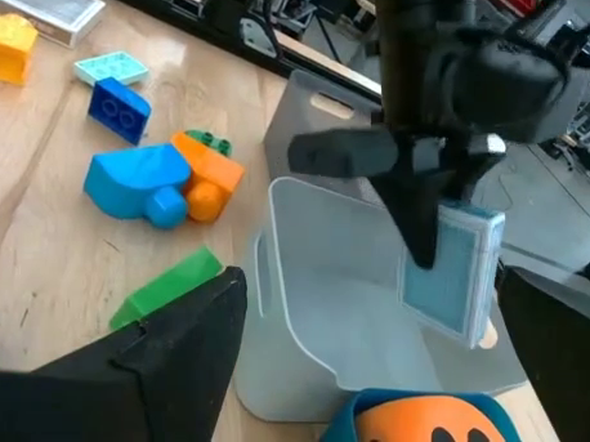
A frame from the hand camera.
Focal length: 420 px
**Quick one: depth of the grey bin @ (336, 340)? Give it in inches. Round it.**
12 inches

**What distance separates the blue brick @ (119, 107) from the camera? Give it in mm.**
334 millimeters

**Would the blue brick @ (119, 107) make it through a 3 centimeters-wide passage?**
No

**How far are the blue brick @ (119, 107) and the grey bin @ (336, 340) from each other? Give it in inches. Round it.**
10 inches

